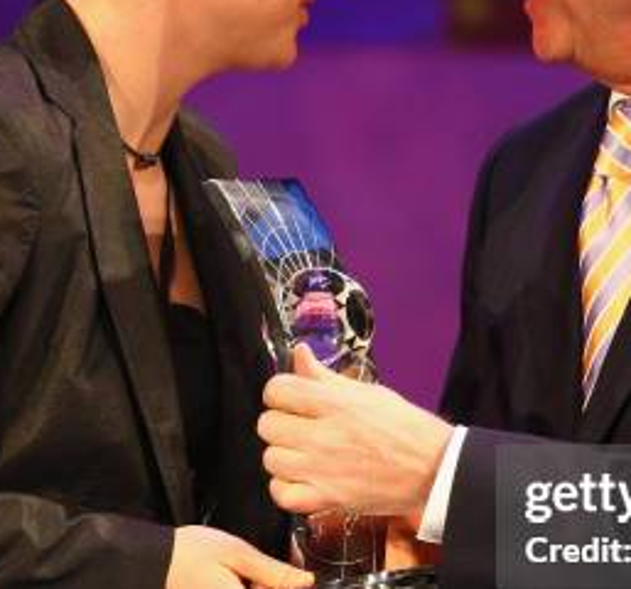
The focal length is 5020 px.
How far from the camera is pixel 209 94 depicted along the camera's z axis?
895 centimetres

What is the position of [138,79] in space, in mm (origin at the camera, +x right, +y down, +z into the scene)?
(-172, -210, 4904)

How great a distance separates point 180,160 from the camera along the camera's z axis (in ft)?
16.7

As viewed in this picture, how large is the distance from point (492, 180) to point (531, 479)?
115 centimetres

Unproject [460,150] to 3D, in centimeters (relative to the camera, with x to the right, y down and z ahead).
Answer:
(26, -26, 899)

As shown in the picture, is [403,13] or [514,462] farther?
[403,13]

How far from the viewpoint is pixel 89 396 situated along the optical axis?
448 centimetres

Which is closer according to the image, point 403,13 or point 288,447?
point 288,447

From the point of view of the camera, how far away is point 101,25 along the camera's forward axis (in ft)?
16.0

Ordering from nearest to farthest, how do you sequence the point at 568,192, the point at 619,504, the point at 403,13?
the point at 619,504 < the point at 568,192 < the point at 403,13

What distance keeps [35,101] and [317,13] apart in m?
4.35

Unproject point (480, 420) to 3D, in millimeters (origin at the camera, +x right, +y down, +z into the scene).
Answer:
(169, 130, 5151)

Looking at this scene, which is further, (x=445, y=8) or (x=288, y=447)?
(x=445, y=8)

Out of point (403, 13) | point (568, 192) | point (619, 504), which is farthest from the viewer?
point (403, 13)

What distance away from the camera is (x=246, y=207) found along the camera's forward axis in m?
4.59

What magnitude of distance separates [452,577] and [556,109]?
1.27 m

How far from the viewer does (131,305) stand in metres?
4.54

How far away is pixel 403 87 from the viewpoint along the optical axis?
8943 mm

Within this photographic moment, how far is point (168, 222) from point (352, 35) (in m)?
3.97

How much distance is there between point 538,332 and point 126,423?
1.89 feet

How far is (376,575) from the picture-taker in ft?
14.8

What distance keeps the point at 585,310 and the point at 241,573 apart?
67 cm

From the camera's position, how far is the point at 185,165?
5095 mm
